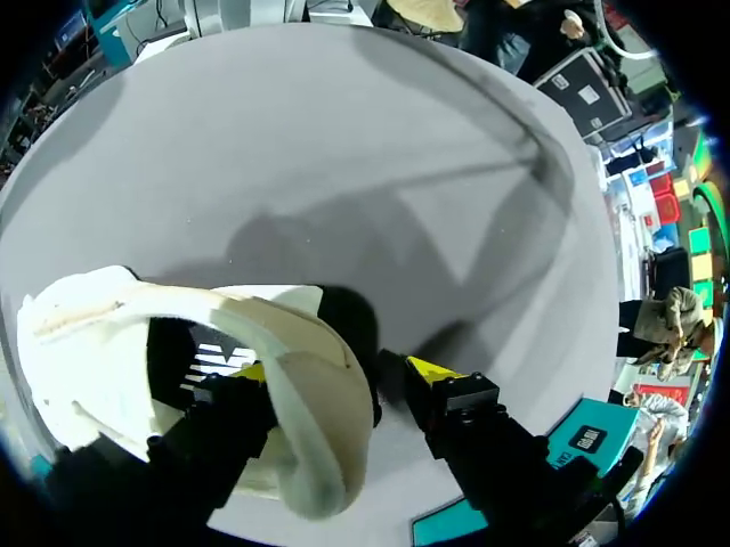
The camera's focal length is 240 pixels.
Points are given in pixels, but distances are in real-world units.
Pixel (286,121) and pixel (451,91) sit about 196 mm from each other.
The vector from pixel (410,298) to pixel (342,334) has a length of 54 mm.
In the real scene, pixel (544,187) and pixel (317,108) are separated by 292 mm, point to point.
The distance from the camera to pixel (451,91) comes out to 208 mm.
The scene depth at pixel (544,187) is 235 mm.
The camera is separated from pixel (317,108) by 165 mm.
